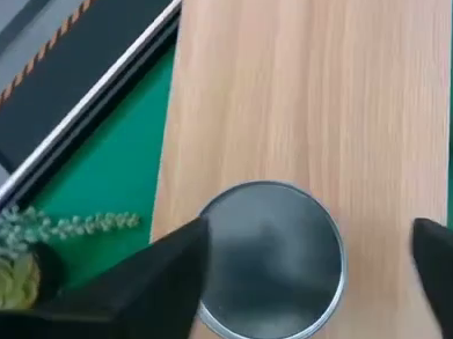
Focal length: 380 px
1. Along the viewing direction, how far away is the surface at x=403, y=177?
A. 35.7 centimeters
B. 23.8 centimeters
B
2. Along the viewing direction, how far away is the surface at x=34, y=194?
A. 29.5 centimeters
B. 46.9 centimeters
B
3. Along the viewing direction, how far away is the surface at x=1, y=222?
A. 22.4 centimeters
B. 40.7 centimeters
B
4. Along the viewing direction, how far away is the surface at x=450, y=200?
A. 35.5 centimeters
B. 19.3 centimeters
A
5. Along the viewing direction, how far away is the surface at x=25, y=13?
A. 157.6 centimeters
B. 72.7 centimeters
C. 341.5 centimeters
A
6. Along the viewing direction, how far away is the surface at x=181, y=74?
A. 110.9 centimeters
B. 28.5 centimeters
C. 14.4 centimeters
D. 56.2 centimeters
B
